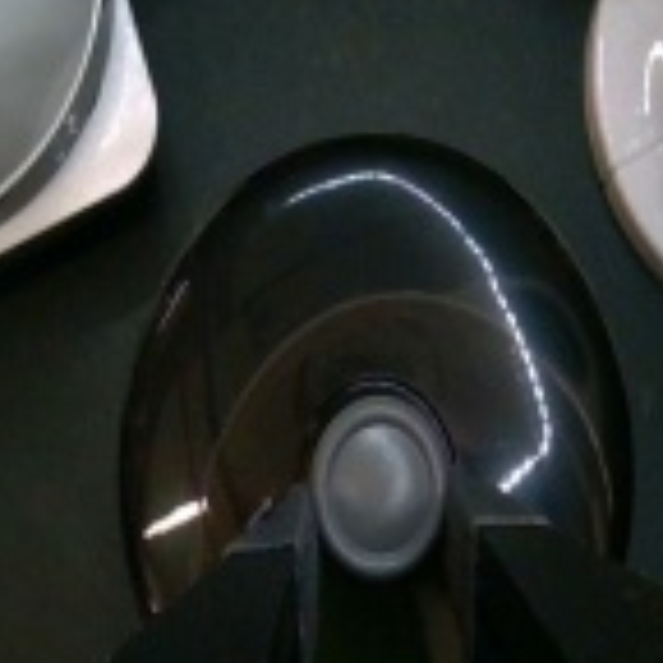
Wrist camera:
Prompt: Camera distance of the point at (x=122, y=366)?
Response: 24.7 centimeters from the camera.

Prompt: Tell me the distance from the viewpoint to the point at (x=522, y=25).
Response: I'd say 26.6 centimeters.

Prompt: Tell me which of the point at (x=163, y=29) and the point at (x=16, y=591) is more distant from the lens.
Response: The point at (x=163, y=29) is further.

Prompt: What is the true 3D distance from the point at (x=163, y=29) to the point at (x=52, y=149)?
Response: I get 6.5 centimeters.

Prompt: I'd like the distance from the camera to the point at (x=25, y=80).
Response: I'd say 20.9 centimeters.

